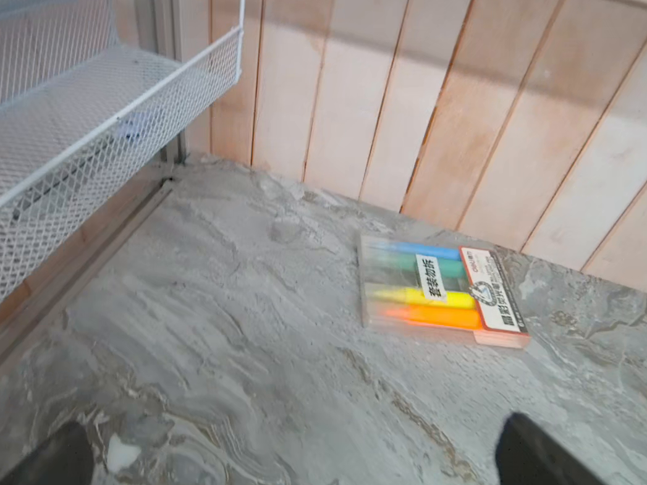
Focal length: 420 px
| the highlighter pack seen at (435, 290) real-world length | 13.4 centimeters. |
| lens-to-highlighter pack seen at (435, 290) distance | 35.4 centimeters. |
